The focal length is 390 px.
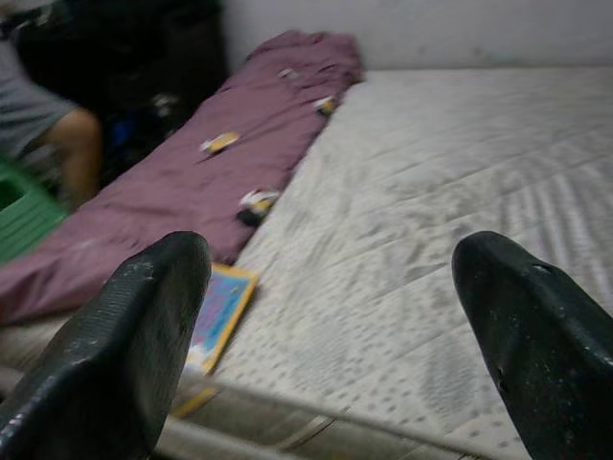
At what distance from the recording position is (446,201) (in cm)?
71.1

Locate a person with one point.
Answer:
(57,133)

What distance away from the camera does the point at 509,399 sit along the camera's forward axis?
7.8 centimetres

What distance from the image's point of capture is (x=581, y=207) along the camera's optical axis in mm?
654

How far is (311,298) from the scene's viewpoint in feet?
1.843

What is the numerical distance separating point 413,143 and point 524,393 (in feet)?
2.928

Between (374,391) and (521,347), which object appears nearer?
(521,347)

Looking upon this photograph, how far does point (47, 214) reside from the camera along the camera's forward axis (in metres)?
1.218

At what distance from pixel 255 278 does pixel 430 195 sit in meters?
0.373

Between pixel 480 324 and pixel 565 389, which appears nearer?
pixel 565 389

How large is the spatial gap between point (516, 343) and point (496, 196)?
0.702m

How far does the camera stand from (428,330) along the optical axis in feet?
1.618

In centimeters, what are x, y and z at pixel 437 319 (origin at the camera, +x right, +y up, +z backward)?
(16.5, -11.4, -50.3)

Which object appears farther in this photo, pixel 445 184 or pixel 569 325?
pixel 445 184

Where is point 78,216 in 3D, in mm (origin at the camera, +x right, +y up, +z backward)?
(-475, 32, -794)

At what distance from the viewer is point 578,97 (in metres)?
1.020

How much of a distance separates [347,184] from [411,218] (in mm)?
170

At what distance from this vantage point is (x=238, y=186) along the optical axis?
802 mm
